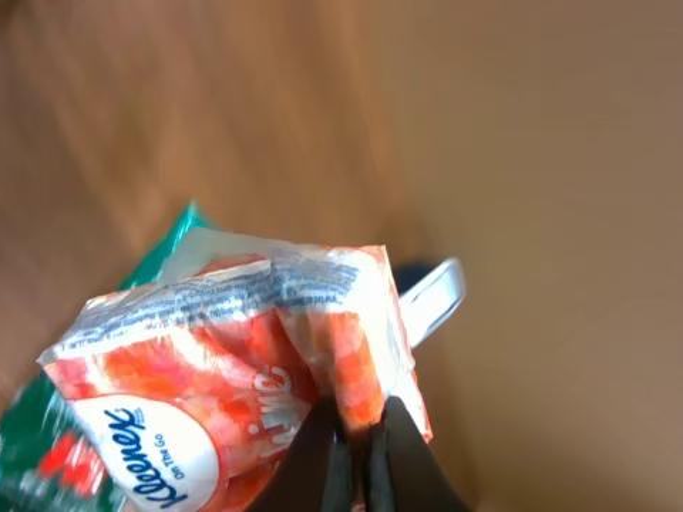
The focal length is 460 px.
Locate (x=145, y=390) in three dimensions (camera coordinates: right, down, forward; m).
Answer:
(-0.041, 0.028, 0.098)

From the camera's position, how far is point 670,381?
1.972 ft

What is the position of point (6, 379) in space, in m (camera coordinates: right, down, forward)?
(-0.238, 0.087, 0.334)

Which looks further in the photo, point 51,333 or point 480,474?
point 480,474

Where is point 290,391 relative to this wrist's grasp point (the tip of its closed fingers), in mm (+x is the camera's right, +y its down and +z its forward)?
(-13, -6, 2)

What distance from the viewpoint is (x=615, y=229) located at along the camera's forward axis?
20.92 inches

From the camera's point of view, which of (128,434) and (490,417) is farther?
(490,417)

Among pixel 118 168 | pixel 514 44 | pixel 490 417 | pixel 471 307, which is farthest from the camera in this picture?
pixel 490 417

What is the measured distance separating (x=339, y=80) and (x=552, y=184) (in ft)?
0.94

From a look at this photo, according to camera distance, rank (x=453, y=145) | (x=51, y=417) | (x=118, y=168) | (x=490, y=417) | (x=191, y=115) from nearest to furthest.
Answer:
1. (x=51, y=417)
2. (x=118, y=168)
3. (x=191, y=115)
4. (x=453, y=145)
5. (x=490, y=417)

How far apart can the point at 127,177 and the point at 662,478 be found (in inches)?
34.37

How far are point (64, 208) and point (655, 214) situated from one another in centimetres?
57.1

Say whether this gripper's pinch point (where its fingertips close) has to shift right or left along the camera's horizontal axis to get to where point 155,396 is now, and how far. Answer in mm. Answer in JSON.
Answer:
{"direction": "left", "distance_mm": 42}

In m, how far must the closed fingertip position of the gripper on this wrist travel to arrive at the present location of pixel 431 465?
0.03

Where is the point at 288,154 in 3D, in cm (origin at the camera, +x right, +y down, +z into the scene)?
(-5.8, -11.2, 51.2)

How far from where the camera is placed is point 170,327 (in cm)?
9.4

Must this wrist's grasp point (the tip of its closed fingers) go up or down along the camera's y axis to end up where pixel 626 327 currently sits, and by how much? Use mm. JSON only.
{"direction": "down", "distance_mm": 62}

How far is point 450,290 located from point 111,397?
0.59 metres

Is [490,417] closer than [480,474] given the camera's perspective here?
Yes

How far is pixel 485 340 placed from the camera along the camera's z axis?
77.9 cm

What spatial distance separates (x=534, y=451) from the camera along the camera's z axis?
87.6cm

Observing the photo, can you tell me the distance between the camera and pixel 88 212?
36.4cm

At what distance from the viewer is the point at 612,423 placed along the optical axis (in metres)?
0.71

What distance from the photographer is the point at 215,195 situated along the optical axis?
44.8 centimetres

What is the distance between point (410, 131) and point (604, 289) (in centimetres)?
33.1

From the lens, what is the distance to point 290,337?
0.09 metres

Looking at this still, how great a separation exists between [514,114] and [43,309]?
502 mm
